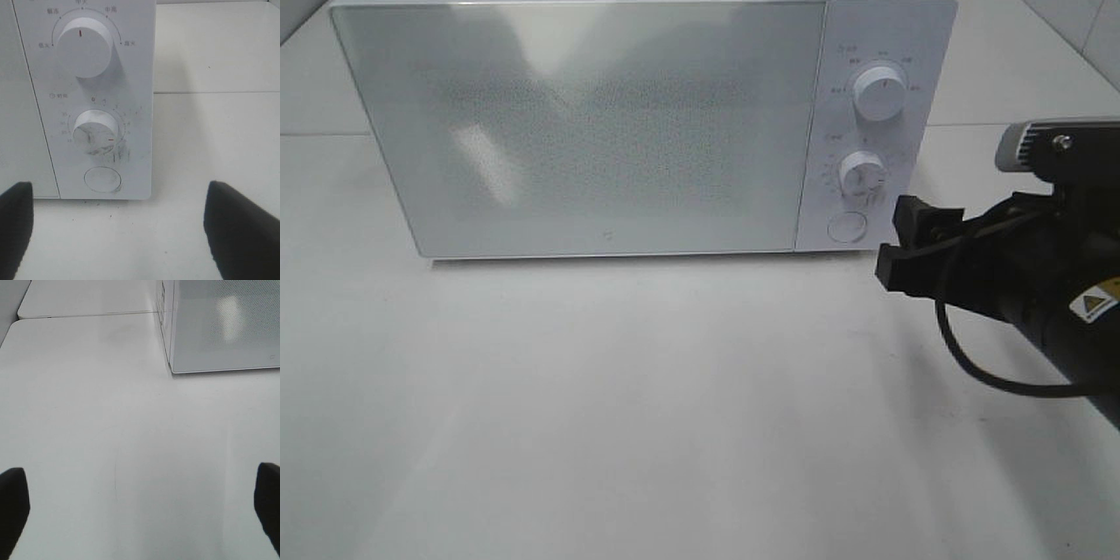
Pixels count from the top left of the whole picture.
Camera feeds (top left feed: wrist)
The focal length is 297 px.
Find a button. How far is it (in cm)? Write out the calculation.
Location: (102, 179)
Opposite edges: (84, 179), (121, 179)
Apparent size = 121 - 84 = 37 px
Actual size: about 3.6 cm
Depth = focal length * actual size / apparent size = 297 * 3.6 / 37 = 28.9 cm
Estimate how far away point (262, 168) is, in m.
0.360
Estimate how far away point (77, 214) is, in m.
0.312
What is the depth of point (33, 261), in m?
0.269
